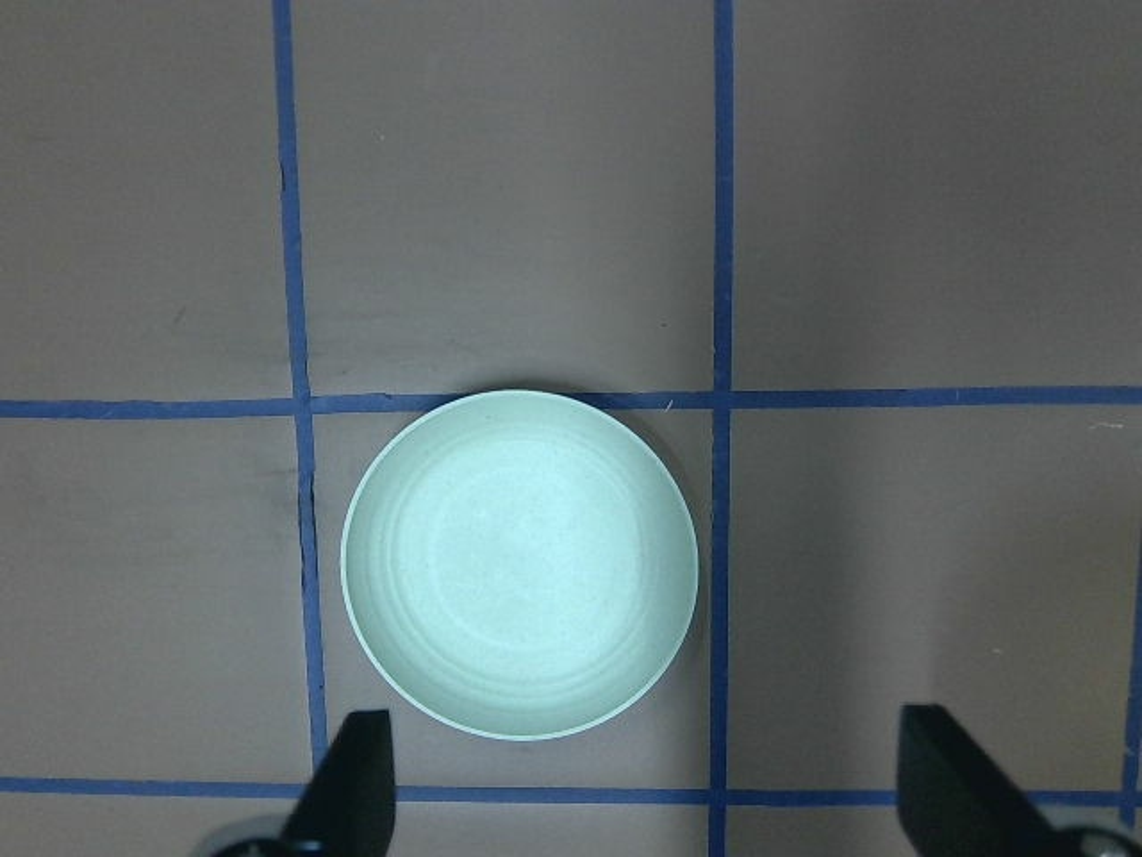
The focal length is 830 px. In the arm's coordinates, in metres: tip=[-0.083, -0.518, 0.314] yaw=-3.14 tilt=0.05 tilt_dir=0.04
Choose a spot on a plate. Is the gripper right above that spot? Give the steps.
Plate: at (520, 563)
Spot straight below the gripper: (628, 473)
Gap right in the image: about -0.063 m
Gap up in the image: about -0.054 m
Image right, in the arm's axes = (cos(yaw), sin(yaw)) = (cos(-3.14), sin(-3.14)) = (-1.000, -0.002)
Image up, in the arm's axes = (-sin(yaw), cos(yaw)) = (0.002, -1.000)
Move = gap right * image right + gap up * image up = -0.063 * (-1.000, -0.002) + (-0.054) * (0.002, -1.000) = (0.063, 0.054) m
New position = tip + move = (-0.083, -0.518) + (0.063, 0.054) = (-0.020, -0.464) m
Length of the move = sqrt(0.063^2 + 0.054^2) = 0.083 m
Lined up (within 0.02 m)? 0.083 >= 0.02, so no
